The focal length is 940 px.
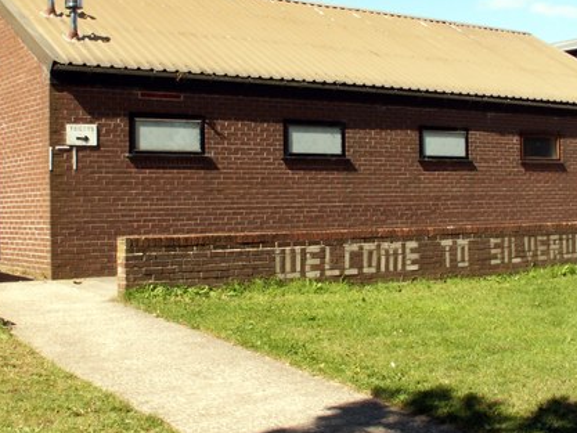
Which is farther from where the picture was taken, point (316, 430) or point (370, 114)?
point (370, 114)

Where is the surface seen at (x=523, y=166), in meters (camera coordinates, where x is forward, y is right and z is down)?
(19.50, 4.95, -1.05)

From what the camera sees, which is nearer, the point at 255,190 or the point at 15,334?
the point at 15,334

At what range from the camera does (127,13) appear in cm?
1709

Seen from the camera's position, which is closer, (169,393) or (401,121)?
(169,393)

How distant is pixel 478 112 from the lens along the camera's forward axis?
18729 millimetres

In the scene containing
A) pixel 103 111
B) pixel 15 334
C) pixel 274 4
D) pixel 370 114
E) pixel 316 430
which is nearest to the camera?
pixel 316 430

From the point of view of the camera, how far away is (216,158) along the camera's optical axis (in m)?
15.4

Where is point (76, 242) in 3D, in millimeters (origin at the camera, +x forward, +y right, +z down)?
(14124, -3156, 387)

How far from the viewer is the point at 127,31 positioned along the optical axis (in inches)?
633

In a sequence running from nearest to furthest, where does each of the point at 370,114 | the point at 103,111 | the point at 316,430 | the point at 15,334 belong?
the point at 316,430
the point at 15,334
the point at 103,111
the point at 370,114

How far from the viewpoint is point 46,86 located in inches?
556

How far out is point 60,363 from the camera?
8155 mm

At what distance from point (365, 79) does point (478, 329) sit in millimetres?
8210

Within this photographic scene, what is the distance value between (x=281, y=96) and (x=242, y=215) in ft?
7.17

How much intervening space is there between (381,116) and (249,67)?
2.84 metres

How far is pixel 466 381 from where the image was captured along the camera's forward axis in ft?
24.7

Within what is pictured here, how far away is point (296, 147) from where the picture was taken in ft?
53.8

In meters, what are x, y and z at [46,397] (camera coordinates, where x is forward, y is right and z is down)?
(6.96, -1.76, 1.32)

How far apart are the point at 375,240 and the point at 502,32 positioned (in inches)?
558

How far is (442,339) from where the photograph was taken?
923 centimetres

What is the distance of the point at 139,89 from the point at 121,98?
33 cm

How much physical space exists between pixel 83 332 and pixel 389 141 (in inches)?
363
